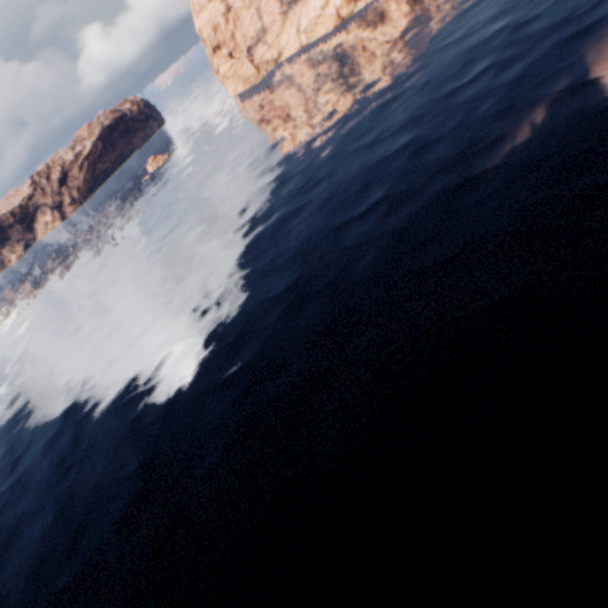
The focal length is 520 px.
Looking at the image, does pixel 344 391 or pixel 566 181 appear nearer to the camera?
pixel 344 391

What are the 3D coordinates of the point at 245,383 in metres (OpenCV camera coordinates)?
(-4.47, 6.06, 38.34)

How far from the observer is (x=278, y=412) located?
111 feet

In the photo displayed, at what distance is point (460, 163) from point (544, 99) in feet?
25.6

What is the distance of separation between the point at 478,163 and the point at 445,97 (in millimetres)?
16988

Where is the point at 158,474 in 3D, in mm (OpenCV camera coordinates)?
(-10522, 12428, 35072)

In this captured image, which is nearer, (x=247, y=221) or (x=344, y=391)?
(x=344, y=391)

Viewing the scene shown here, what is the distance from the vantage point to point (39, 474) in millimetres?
44343

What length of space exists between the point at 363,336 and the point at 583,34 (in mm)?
35584

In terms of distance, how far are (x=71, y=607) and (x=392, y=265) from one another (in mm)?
32459

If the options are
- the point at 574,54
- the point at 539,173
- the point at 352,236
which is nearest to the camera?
the point at 539,173

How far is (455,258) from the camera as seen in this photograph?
3688 cm

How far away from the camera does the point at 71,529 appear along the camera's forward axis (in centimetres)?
3528

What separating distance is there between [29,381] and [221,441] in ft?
146

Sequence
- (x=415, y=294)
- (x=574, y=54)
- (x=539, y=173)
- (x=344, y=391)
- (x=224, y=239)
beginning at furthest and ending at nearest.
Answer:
1. (x=224, y=239)
2. (x=574, y=54)
3. (x=539, y=173)
4. (x=415, y=294)
5. (x=344, y=391)

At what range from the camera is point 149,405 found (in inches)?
1708

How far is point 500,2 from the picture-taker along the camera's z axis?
71593mm

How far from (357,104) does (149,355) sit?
44.5m

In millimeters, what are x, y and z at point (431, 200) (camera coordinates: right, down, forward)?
(9626, -7745, 44433)

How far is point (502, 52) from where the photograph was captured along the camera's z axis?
5948 centimetres

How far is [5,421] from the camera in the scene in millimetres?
59283

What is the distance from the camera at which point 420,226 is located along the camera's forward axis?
42.3 m

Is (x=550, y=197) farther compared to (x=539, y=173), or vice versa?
(x=539, y=173)
